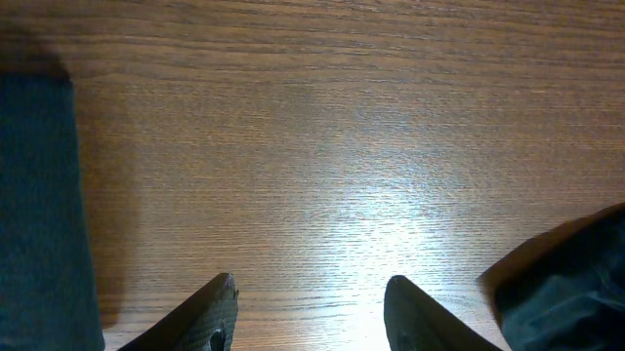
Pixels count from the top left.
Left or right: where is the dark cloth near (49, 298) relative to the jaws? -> Left.
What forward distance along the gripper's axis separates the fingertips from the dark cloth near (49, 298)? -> About 5.1 cm.
